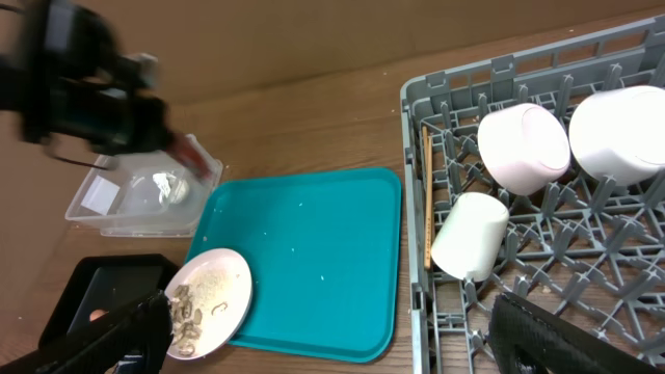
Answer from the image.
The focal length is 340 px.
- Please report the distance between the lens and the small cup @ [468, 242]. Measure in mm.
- Estimated at 377 mm.
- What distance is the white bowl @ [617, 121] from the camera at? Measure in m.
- The depth is 0.365 m.
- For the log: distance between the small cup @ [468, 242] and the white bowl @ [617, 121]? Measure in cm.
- Best guess: 20.9 cm.
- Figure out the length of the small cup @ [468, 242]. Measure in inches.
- It's 4.0 in long.
